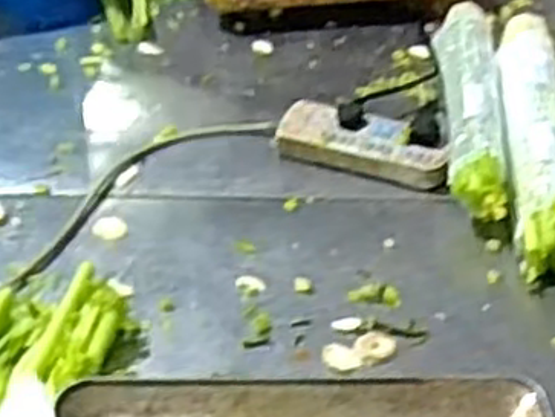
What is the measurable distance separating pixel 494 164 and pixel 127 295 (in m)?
0.359

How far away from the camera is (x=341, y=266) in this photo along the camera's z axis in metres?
0.901

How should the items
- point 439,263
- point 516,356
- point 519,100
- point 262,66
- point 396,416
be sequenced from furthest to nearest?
1. point 262,66
2. point 519,100
3. point 439,263
4. point 516,356
5. point 396,416

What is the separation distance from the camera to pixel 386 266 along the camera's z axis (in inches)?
35.52

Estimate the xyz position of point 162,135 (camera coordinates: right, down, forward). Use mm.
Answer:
(-123, -79, 1062)

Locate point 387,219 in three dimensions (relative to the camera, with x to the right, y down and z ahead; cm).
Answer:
(10.8, 1.1, 95.6)

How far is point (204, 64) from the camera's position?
1183 millimetres

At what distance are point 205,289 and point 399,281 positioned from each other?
175 mm

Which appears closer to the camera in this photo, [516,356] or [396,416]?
[396,416]

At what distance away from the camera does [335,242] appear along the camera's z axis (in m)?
0.928

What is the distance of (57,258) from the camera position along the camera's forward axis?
899 millimetres

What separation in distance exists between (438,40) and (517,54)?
0.099 meters

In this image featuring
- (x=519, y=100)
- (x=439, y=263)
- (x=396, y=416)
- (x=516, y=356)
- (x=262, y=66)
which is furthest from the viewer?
(x=262, y=66)

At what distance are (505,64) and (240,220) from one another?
0.364 m

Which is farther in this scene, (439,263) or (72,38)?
(72,38)

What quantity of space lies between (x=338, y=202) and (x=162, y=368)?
26.3 centimetres

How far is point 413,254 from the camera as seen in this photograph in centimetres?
91.4

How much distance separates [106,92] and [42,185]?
0.563 ft

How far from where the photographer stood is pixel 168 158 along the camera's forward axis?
3.391 feet

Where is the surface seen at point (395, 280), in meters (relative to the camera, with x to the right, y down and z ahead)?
(0.107, 0.065, 0.888)

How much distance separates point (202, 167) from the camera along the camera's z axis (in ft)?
3.345

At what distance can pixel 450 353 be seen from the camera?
2.685 ft

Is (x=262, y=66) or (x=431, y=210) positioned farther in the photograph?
(x=262, y=66)
